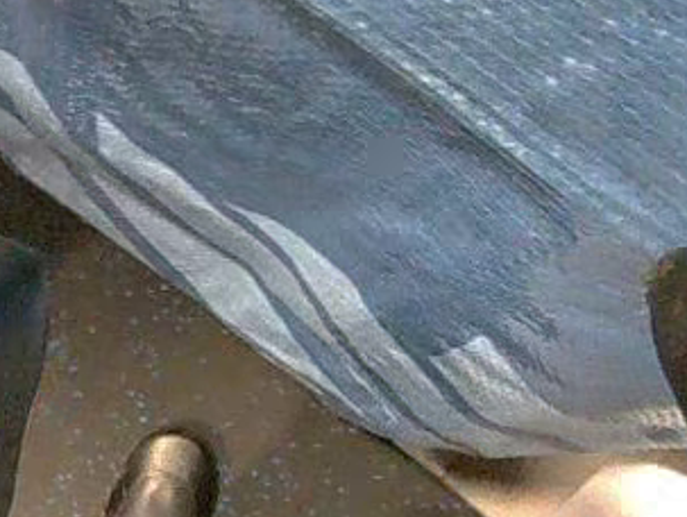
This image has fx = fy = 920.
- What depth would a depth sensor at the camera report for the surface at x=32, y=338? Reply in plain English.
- It's 3.4 in away.
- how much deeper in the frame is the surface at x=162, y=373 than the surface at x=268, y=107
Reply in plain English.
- That's about 17.0 in.
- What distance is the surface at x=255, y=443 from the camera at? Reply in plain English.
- It's about 25.6 in away.
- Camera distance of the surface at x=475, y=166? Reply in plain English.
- The camera is 7.1 in from the surface at x=475, y=166.
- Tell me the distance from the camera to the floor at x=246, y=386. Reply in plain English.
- Approximately 25.6 in.
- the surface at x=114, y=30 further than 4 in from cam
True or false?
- true
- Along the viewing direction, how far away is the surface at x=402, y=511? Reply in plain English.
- Estimated at 26.1 in.
